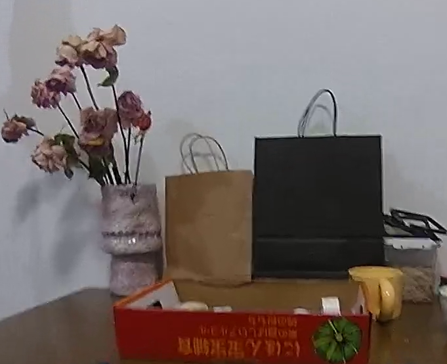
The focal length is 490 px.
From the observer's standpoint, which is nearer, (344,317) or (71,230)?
(344,317)

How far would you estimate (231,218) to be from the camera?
3.333 ft

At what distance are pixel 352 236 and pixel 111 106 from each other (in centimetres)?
64.4

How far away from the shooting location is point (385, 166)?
3.296 ft

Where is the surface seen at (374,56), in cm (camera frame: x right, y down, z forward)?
(32.4, -28.2, 101.5)

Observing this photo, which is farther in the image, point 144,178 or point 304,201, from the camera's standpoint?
point 144,178

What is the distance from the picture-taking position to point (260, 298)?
79.7 centimetres

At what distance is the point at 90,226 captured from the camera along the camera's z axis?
1183 millimetres

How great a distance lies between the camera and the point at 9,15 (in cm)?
127.1

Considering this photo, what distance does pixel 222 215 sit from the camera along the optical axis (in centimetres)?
102.4

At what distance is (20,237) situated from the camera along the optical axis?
123.9cm

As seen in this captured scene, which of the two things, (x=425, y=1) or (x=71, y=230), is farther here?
(x=71, y=230)

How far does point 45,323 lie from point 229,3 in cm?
79.8

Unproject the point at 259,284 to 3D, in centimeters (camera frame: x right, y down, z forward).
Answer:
(5.8, 17.0, 79.9)

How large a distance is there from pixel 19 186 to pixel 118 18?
0.508m

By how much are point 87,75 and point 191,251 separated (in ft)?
1.723

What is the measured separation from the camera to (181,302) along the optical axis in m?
0.828
